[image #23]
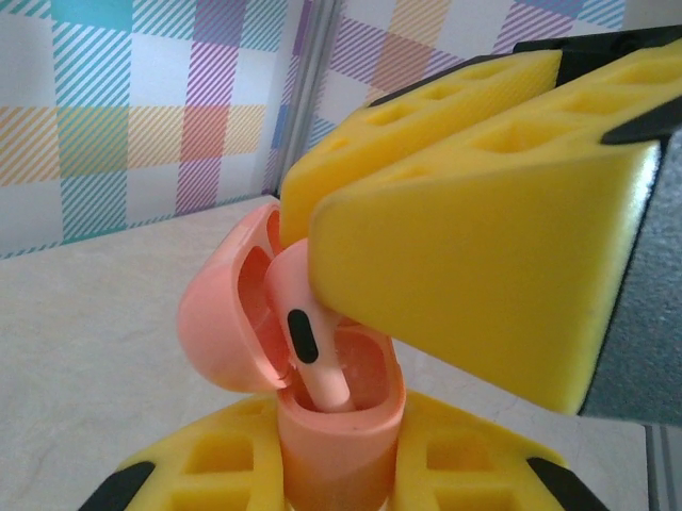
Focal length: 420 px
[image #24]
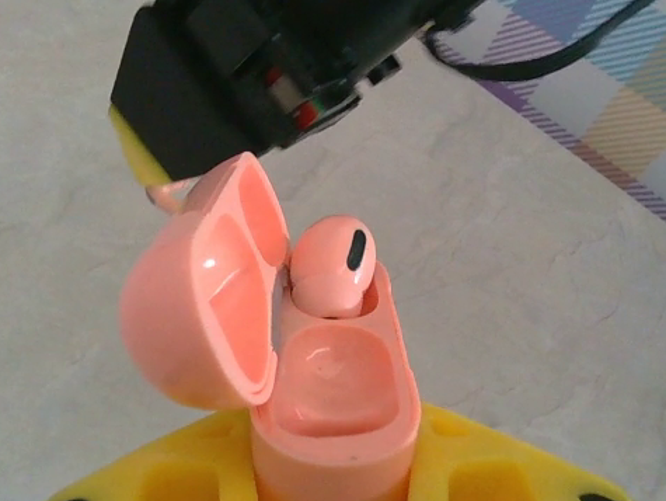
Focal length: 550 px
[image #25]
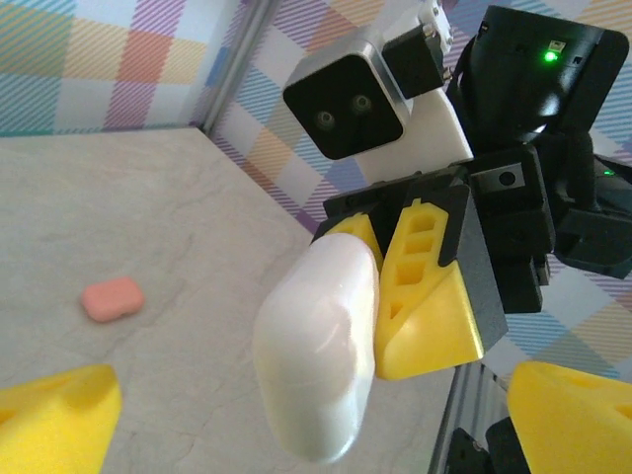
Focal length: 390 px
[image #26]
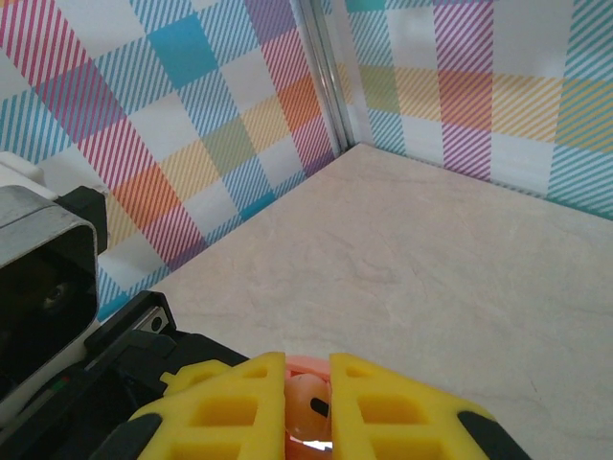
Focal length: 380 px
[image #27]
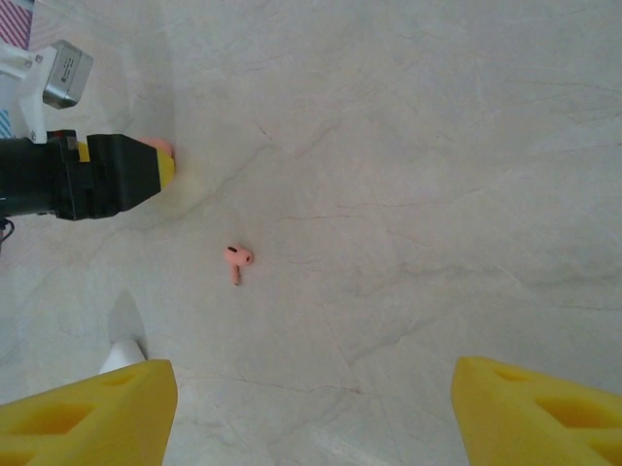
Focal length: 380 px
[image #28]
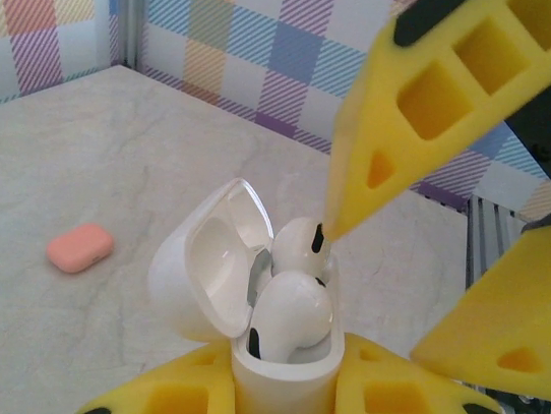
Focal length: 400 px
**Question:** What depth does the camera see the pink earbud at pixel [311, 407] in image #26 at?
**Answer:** 8.4 centimeters

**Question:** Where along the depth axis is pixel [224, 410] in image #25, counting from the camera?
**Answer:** 40.9 centimeters

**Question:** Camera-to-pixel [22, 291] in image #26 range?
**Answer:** 8.2 centimeters

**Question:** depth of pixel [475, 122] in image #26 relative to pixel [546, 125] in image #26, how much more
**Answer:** 8.1 centimeters

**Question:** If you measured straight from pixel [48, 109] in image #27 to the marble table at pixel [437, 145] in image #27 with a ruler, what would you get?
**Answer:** 55.1 centimeters

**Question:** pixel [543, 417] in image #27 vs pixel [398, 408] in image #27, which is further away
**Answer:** pixel [398, 408] in image #27

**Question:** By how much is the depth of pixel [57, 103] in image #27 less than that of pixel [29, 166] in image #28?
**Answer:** 21.9 centimeters

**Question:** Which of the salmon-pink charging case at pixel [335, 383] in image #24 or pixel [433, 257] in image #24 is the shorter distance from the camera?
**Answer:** the salmon-pink charging case at pixel [335, 383] in image #24

